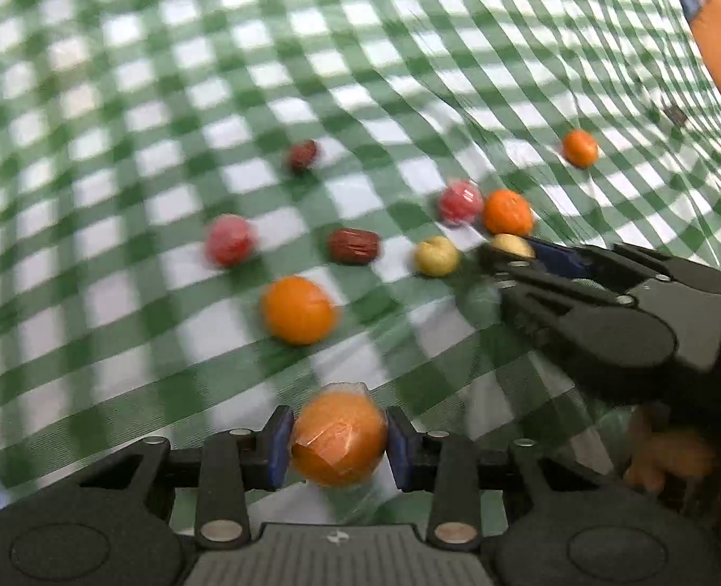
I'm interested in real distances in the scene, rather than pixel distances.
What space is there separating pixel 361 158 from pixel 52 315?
0.838ft

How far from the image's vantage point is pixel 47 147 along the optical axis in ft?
0.903

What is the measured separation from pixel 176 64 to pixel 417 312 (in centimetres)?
32.9

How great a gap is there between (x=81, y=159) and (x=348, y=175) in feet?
0.799

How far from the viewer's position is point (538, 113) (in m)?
0.357

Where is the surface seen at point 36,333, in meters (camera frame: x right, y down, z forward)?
(-0.218, 0.024, 0.200)

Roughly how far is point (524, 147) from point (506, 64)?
13.8 centimetres

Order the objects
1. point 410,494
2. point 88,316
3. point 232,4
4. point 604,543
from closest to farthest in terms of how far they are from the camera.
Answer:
1. point 604,543
2. point 410,494
3. point 88,316
4. point 232,4

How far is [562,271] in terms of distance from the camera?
0.680 feet

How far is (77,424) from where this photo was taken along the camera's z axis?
0.174 meters

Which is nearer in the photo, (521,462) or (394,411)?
(521,462)

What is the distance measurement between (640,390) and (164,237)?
27.9cm

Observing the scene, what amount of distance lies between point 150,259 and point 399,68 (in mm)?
305

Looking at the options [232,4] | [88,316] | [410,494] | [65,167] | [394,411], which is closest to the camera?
[394,411]

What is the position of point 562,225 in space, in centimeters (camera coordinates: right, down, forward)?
(15.4, -5.3, 27.3)

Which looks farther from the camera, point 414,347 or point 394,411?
point 414,347

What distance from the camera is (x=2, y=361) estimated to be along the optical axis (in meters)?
0.186

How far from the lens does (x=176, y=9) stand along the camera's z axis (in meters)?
0.295

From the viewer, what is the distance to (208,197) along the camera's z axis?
0.878 ft

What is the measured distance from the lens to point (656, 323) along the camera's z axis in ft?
0.409

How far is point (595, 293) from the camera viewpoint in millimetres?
151

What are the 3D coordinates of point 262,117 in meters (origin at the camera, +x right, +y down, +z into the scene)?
(-0.083, -0.154, 0.314)

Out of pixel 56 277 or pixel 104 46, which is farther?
pixel 104 46
